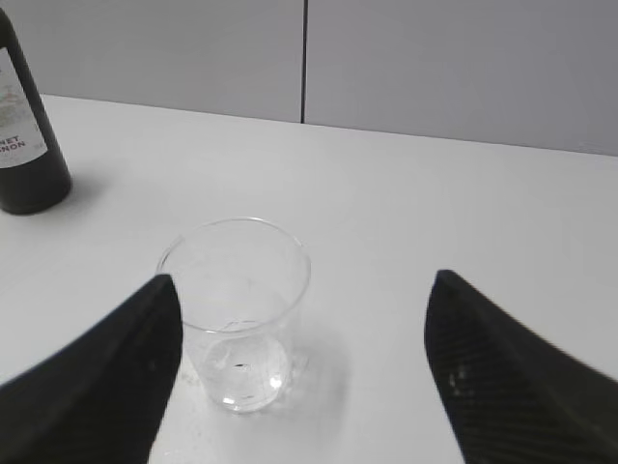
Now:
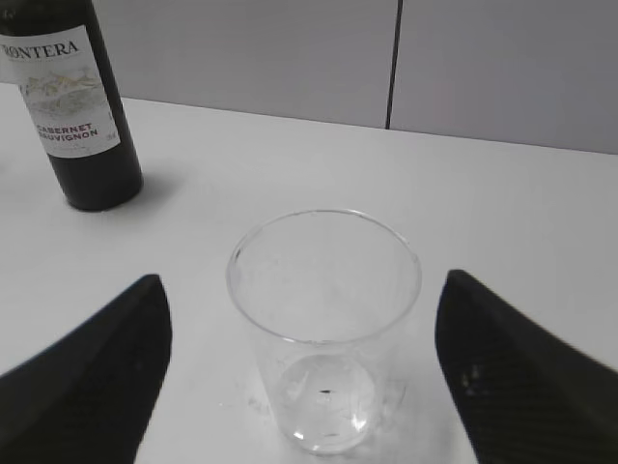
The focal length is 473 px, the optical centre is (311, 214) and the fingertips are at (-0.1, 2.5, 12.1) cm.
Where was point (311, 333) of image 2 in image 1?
[232, 314]
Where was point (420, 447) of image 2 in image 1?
[321, 399]
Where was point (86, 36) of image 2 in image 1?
[8, 57]
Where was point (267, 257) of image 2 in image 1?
[191, 259]
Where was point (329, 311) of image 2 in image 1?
[247, 295]
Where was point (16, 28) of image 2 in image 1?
out of view
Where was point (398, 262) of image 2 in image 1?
[297, 261]
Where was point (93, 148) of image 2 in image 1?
[21, 158]
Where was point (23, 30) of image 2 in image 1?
out of view
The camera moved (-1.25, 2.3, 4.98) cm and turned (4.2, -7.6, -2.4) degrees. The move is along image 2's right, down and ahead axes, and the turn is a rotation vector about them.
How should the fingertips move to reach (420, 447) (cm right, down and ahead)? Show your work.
Match in image 1: (321, 399)
Lens distortion: small
With the camera's turn undone = (321, 399) rotated by (-4.2, 7.6, 2.4) degrees = (377, 444)
Parallax in x = 377 - 420 = -43 px
Pixels from centre = 377 - 311 = 66 px
Depth = (focal length · move right - pixels from centre · move ahead) / parallax = (473 · (-1.25) - 66 · 4.98) / (-43) = (-591.25 - 328.68) / (-43) = -919.93 / (-43) = 21.4 cm
Right of the camera = (x - centre x) · depth / focal length = (420 - 311) · 21.4 / 473 = 4.9 cm
Down from the camera = (y - centre y) · depth / focal length = (447 - 214) · 21.4 / 473 = 10.5 cm
From the fingertips = (right, down, depth) - fingertips = (4.9, 10.5, 21.4) - (-0.1, 2.5, 12.1) = (5.0, 8.0, 9.3) cm
Is that point where the fingertips would close? no
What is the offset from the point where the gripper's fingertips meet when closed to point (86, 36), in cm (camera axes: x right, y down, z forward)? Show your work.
Match in image 1: (8, 57)
Lens distortion: small
With the camera's turn undone = (8, 57) rotated by (-4.2, 7.6, 2.4) degrees = (101, 94)
Parallax in y = 94 - 36 = 58 px
Pixels from centre = 94 - 214 = -120 px
Depth = (focal length · move down - pixels from centre · move ahead) / parallax = (473 · 2.3 - (-120) · 4.98) / 58 = (1087.9 - (-597.6)) / 58 = 1685.5 / 58 = 29.1 cm
Right of the camera ≈ -13.7 cm
Down from the camera ≈ -10.8 cm
From the fingertips = (right, down, depth) - fingertips = (-13.7, -10.8, 29.1) - (-0.1, 2.5, 12.1) = (-13.6, -13.3, 17.0) cm
Is that point where the fingertips would close? no
